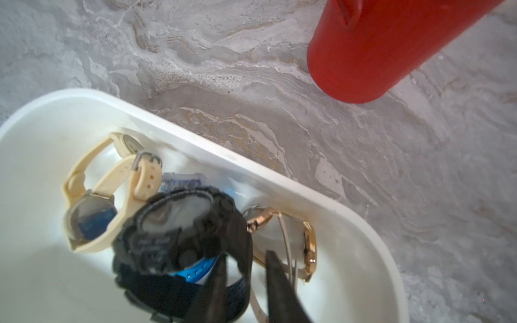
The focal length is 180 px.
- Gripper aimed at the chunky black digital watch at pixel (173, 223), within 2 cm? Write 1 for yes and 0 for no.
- 0
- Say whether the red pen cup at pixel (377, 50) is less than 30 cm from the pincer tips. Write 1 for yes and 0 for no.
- 1
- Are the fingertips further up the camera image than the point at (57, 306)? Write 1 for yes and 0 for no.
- 1
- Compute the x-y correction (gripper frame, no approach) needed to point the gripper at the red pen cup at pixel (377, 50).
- right by 9.0 cm, then up by 9.5 cm
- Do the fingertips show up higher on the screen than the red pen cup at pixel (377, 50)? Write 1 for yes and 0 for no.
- 0
